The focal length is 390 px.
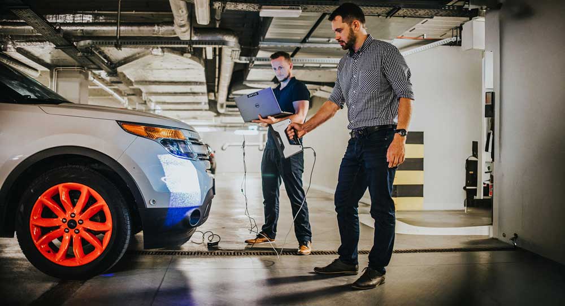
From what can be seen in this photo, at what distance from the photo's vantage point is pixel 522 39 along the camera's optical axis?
3.28 m

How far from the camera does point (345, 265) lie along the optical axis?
2.53 metres

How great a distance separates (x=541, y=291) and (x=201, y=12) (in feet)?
13.1

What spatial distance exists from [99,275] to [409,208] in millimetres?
5017

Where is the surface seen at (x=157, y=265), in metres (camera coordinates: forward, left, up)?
(2.66, 0.85, -0.77)

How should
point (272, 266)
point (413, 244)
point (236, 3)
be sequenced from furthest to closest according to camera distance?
point (236, 3), point (413, 244), point (272, 266)

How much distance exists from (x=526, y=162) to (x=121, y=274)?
318 cm

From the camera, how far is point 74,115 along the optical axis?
224cm

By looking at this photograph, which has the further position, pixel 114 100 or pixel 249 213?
pixel 114 100

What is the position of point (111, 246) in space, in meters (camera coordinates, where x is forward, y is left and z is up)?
(2.23, 0.98, -0.53)

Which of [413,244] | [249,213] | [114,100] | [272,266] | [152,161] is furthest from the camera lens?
[114,100]

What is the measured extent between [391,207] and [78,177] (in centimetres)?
180

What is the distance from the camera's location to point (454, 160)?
6570mm

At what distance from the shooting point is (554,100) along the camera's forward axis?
2.87m

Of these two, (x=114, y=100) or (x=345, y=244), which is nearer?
(x=345, y=244)

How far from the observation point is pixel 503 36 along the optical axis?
11.7ft

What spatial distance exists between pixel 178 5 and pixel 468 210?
523 centimetres

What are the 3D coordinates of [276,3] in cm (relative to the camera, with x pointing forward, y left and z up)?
(440, 7, 168)

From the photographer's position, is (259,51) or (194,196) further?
(259,51)

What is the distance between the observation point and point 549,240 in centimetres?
291

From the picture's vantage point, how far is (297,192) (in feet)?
10.1

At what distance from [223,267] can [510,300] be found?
1709 millimetres

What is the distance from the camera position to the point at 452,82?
6.62 meters
